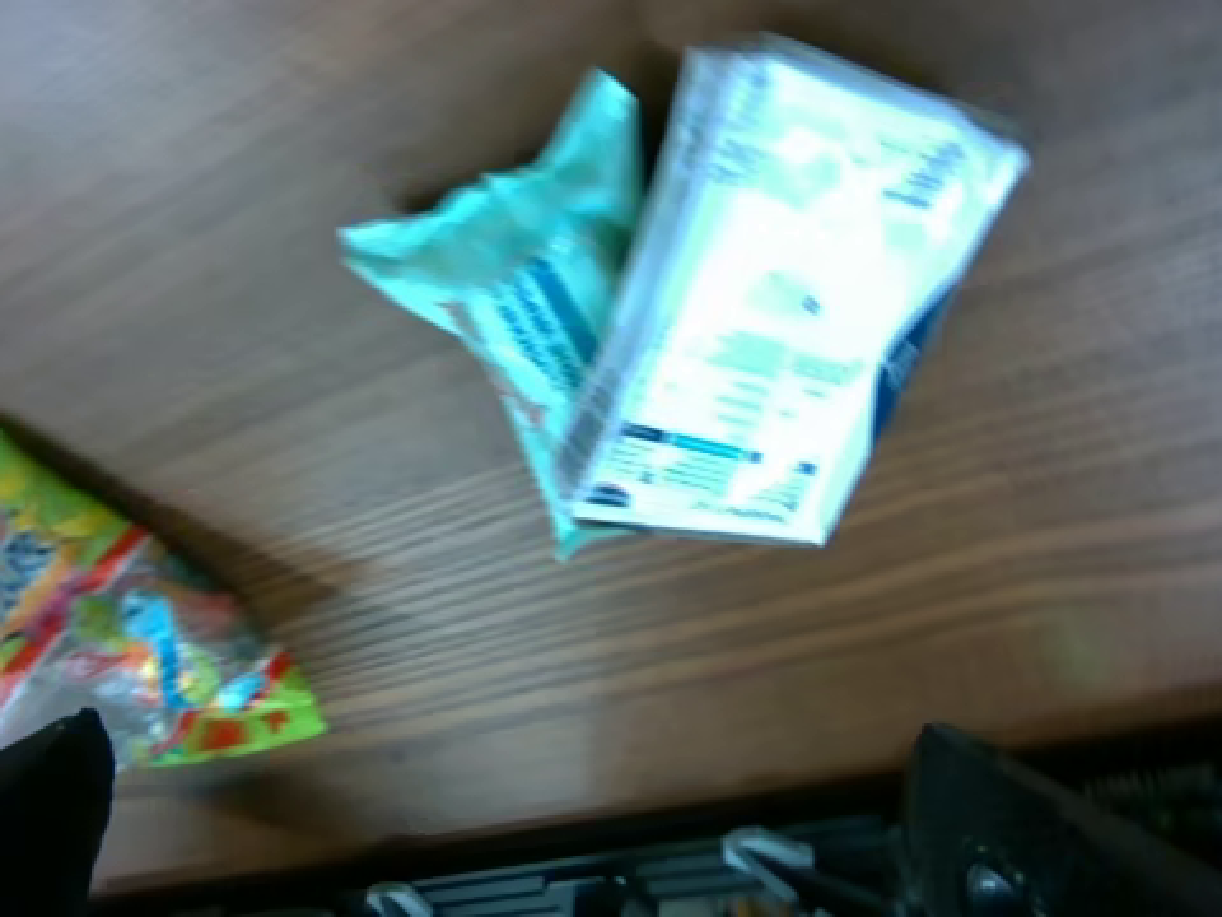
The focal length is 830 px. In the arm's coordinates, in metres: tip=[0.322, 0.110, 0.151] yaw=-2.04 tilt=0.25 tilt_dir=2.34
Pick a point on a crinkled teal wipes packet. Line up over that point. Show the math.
Crinkled teal wipes packet: pixel (500, 266)
Spot straight below the gripper: (554, 265)
Gap right in the image ≈ -0.014 m
Gap up in the image ≈ -0.001 m
Image right, in the arm's axes = (cos(yaw), sin(yaw)) = (cos(-2.04), sin(-2.04)) = (-0.452, -0.892)
Image up, in the arm's axes = (-sin(yaw), cos(yaw)) = (0.892, -0.452)
Move = gap right × image right + gap up × image up = -0.014 × (-0.452, -0.892) + (-0.001) × (0.892, -0.452) = (0.005, 0.013) m
Target = tip + move = (0.322, 0.110) + (0.005, 0.013) = (0.327, 0.123) m
Distance to move = √(0.005² + 0.013²) = 0.014 m
Lined up already (within 0.02 m)? 0.014 < 0.02, so yes
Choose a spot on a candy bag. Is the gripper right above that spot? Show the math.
Candy bag: pixel (75, 622)
Spot straight below the gripper: (554, 265)
Gap right in the image ≈ -0.169 m
Gap up in the image ≈ -0.145 m
Image right, in the arm's axes = (cos(yaw), sin(yaw)) = (cos(-2.04), sin(-2.04)) = (-0.452, -0.892)
Image up, in the arm's axes = (-sin(yaw), cos(yaw)) = (0.892, -0.452)
Move = gap right × image right + gap up × image up = -0.169 × (-0.452, -0.892) + (-0.145) × (0.892, -0.452) = (-0.053, 0.216) m
Target = tip + move = (0.322, 0.110) + (-0.053, 0.216) = (0.269, 0.326) m
Distance to move = √((-0.053)² + 0.216²) = 0.222 m
Lined up (within 0.02 m)? 0.222 ≥ 0.02, so no
